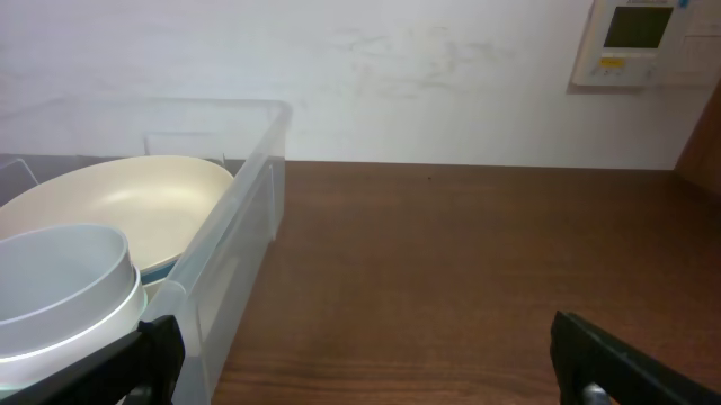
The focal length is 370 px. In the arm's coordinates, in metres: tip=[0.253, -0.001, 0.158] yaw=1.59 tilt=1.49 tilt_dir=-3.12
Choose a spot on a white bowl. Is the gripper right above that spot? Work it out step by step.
White bowl: at (73, 257)
Where the gripper would land: below the picture
Gap right in the picture ~ -0.166 m
Gap up in the picture ~ 0.103 m
Picture right, in the arm's axes = (cos(yaw), sin(yaw)) = (cos(1.59), sin(1.59)) = (-0.019, 1.000)
Picture up, in the arm's axes = (-sin(yaw), cos(yaw)) = (-1.000, -0.019)
Move = gap right * picture right + gap up * picture up = -0.166 * (-0.019, 1.000) + 0.103 * (-1.000, -0.019) = (-0.100, -0.168) m
Target = tip + move = (0.253, -0.001) + (-0.100, -0.168) = (0.153, -0.169) m
Distance to move = sqrt((-0.100)**2 + (-0.168)**2) = 0.196 m
Lined up (within 0.02 m)? 0.196 >= 0.02, so no
